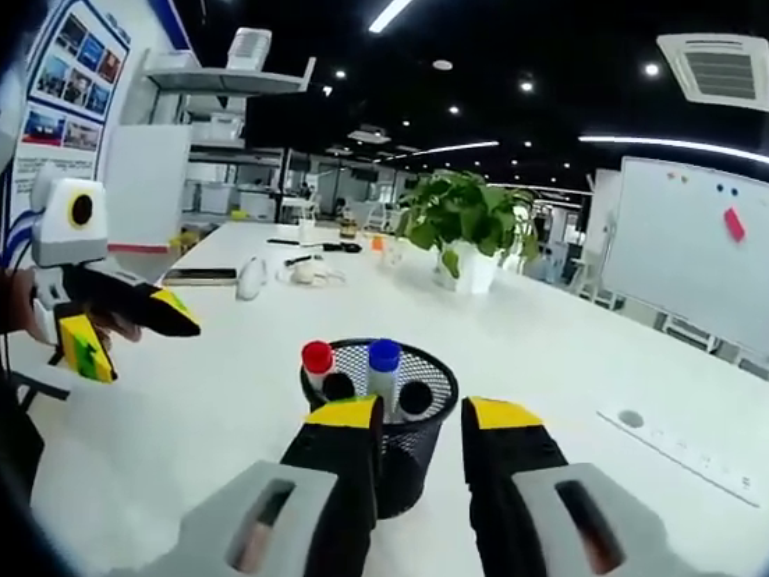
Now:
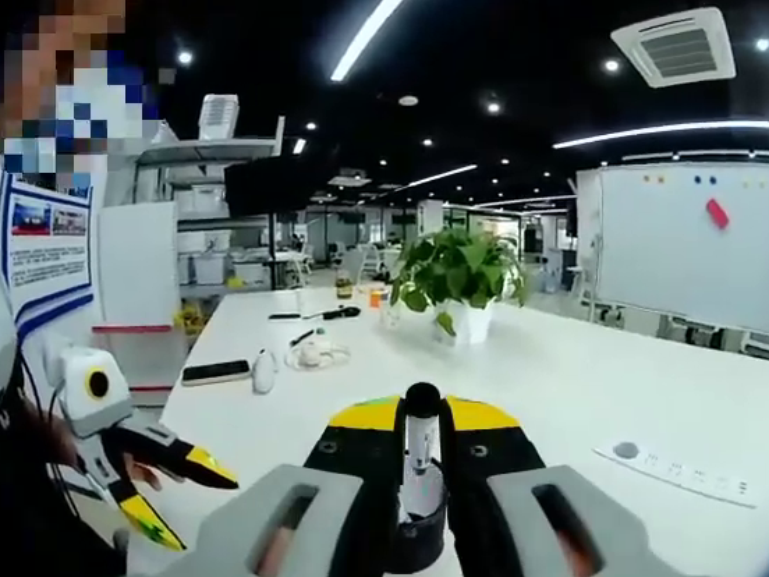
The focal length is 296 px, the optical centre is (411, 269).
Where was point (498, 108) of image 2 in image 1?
[530, 87]
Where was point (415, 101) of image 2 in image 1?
[450, 66]
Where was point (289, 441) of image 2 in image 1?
[269, 346]
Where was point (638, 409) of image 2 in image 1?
[641, 385]
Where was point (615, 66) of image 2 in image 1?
[655, 71]
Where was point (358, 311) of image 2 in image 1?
[360, 249]
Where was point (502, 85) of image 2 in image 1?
[538, 66]
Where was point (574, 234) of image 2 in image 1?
[583, 230]
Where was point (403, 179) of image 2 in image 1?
[423, 144]
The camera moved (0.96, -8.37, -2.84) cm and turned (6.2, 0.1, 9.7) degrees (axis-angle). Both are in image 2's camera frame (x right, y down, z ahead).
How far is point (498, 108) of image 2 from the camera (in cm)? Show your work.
Match in image 1: (530, 87)
Lens distortion: too large to triangulate
Depth ≈ 310.2 cm
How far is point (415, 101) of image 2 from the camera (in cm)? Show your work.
Match in image 1: (450, 66)
Lens distortion: too large to triangulate
Depth ≈ 308.5 cm
